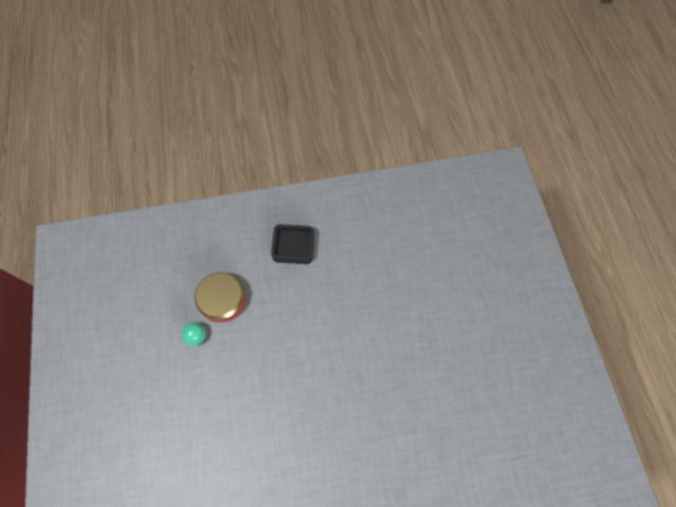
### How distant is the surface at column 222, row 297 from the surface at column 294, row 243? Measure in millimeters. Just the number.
165

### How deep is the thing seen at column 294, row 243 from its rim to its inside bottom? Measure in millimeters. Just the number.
16

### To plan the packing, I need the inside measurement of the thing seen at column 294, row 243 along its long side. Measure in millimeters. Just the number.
63

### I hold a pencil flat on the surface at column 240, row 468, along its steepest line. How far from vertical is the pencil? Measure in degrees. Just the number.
90

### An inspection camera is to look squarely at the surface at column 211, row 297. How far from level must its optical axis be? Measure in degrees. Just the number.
90

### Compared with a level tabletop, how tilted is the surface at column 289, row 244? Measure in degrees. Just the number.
0

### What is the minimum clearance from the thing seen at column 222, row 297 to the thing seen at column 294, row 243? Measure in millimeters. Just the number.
73

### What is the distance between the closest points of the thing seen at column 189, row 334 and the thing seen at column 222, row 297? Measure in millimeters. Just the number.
14

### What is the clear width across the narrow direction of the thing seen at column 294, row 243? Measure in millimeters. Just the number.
56

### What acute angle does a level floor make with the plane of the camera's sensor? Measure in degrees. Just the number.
21

